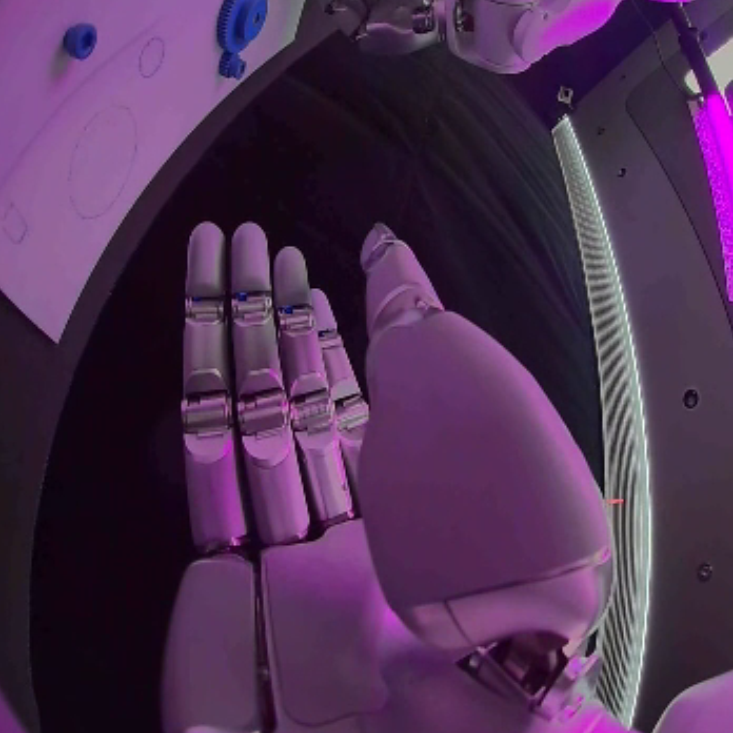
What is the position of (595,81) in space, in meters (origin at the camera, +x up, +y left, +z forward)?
(2.464, -2.366, 1.743)

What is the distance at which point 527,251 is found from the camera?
122.5 centimetres

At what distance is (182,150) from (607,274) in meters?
2.40

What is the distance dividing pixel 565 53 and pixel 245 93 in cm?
341.2

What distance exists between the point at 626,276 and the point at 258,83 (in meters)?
2.24

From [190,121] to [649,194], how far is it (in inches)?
100.22

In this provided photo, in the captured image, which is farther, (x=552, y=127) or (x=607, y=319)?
(x=552, y=127)

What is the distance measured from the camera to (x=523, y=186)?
4.617 ft

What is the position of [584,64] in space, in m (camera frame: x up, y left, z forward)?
(2.534, -2.179, 1.674)

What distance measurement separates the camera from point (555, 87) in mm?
1983

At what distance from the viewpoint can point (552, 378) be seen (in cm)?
111.6

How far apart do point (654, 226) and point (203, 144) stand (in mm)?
2392

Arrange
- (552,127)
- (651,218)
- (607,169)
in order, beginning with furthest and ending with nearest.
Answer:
(552,127) → (607,169) → (651,218)

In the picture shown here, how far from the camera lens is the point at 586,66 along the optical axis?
1679 millimetres

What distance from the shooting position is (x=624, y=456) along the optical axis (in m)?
1.17

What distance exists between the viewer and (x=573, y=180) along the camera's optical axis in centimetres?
200.9

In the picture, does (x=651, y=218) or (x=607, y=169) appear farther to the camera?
(x=607, y=169)

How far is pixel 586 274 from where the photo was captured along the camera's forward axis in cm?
174.0

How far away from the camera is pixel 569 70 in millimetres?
1793

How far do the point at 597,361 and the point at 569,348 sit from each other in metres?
0.51

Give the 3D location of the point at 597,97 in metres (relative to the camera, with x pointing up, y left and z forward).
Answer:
(2.245, -2.321, 1.749)

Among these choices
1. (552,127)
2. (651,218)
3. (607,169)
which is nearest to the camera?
(651,218)

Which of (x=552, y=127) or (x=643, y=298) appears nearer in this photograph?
(x=643, y=298)
